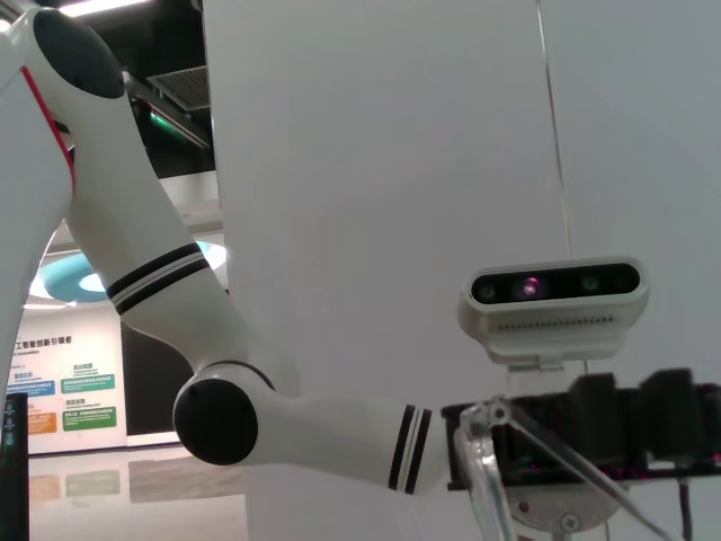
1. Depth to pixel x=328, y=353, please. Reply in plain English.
In this image, the depth of pixel x=328, y=353 is roughly 70.9 centimeters.
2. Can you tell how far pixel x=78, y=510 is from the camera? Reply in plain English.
Relative to the camera, pixel x=78, y=510 sits at a depth of 362.4 centimeters.
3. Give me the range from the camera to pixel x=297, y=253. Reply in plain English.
Measured from the camera, pixel x=297, y=253 is 72.2 centimeters away.
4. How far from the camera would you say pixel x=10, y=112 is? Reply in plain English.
In camera coordinates, pixel x=10, y=112 has a depth of 33.4 centimeters.
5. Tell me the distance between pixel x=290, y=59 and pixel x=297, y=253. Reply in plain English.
The estimated distance from pixel x=297, y=253 to pixel x=290, y=59 is 21.1 centimeters.
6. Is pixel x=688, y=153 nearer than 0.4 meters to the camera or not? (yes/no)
no
